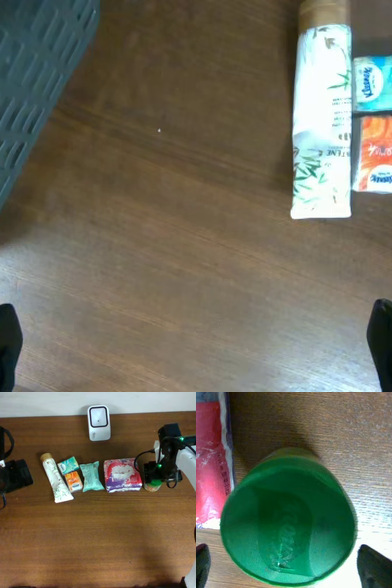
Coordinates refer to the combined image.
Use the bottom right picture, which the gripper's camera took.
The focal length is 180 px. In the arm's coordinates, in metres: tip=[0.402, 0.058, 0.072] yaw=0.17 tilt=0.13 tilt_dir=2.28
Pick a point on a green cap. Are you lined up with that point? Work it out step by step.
Green cap: at (288, 530)
Where the gripper would land: (281, 554)
Offset right in the picture ~ 0.004 m
Offset up in the picture ~ 0.020 m
Picture right, in the arm's axes = (cos(yaw), sin(yaw)) = (cos(0.17), sin(0.17)) = (0.986, 0.169)
Picture up, in the arm's axes = (-sin(yaw), cos(yaw)) = (-0.169, 0.986)
Move = offset right * picture right + offset up * picture up = 0.004 * (0.986, 0.169) + 0.020 * (-0.169, 0.986) = (0.001, 0.020) m
New position = tip + move = (0.402, 0.058) + (0.001, 0.020) = (0.403, 0.078) m
Distance to move = sqrt(0.001**2 + 0.020**2) = 0.02002 m
Lined up (within 0.02 m)? 0.02002 >= 0.02, so no
